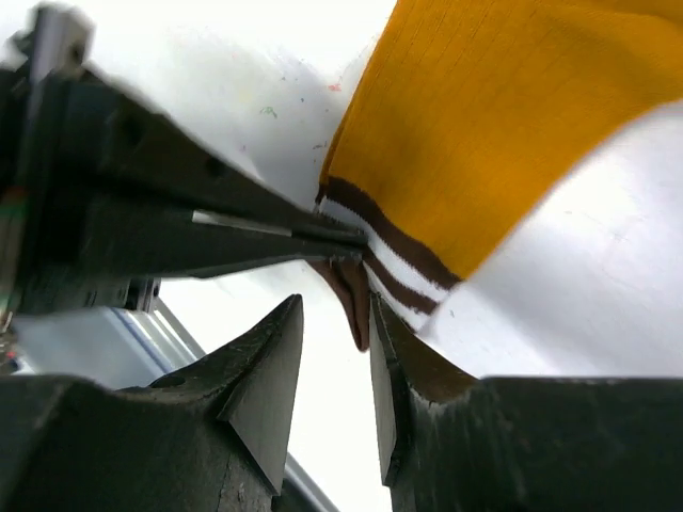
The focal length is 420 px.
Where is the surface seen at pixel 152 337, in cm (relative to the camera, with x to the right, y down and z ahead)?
(-18.1, 7.7, 38.2)

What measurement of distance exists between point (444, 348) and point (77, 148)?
0.169m

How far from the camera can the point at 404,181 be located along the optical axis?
0.175 m

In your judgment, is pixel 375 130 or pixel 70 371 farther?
pixel 70 371

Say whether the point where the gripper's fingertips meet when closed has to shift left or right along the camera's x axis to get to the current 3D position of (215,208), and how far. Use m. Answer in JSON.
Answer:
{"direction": "left", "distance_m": 0.040}

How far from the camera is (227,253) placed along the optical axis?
14.4 cm

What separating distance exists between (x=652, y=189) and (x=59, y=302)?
0.587ft

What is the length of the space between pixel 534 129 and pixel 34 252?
15.0 cm

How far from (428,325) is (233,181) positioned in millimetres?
116

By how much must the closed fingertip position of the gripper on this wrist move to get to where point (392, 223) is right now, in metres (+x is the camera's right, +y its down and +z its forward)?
(0.024, -0.032, 0.038)

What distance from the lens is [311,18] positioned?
170mm

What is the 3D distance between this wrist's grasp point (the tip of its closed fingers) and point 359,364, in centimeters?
10.7

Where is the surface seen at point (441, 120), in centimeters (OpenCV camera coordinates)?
(3.4, -5.0, 15.5)

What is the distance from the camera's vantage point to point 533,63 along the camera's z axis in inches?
5.18

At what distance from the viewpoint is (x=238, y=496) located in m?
0.075

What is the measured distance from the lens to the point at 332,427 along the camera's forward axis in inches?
11.40

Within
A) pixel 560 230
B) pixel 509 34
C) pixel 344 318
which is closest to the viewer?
pixel 509 34

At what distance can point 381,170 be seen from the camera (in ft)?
0.585

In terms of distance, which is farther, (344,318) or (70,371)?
(70,371)

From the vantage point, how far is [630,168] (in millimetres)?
133

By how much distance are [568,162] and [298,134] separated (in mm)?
117

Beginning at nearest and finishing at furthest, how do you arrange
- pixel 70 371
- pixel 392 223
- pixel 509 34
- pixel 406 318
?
pixel 509 34 → pixel 392 223 → pixel 406 318 → pixel 70 371

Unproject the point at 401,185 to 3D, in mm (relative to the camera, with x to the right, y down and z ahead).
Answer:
(22, -29, 176)

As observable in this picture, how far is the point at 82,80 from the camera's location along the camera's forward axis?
103 mm

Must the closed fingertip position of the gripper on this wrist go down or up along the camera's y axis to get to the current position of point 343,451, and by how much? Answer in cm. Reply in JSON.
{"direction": "down", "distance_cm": 12.1}

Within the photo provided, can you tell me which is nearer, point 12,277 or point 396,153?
point 12,277

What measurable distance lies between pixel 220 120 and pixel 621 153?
0.602ft
